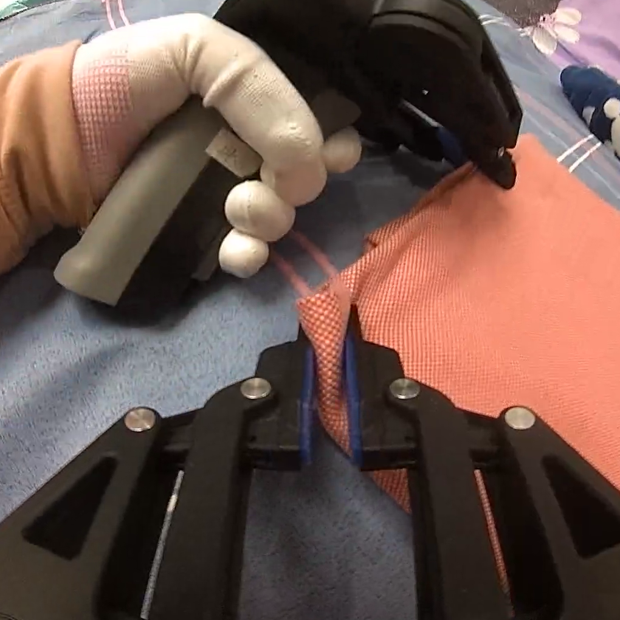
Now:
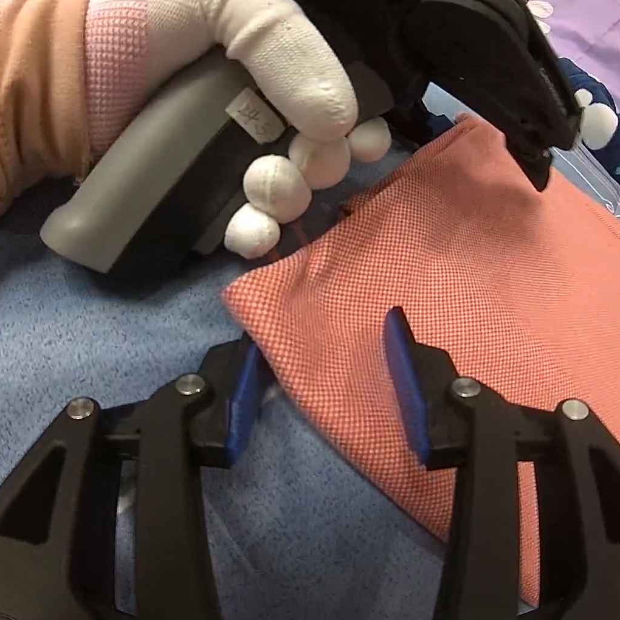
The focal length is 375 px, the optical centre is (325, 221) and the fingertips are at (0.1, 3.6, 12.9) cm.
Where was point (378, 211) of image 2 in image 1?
[400, 242]
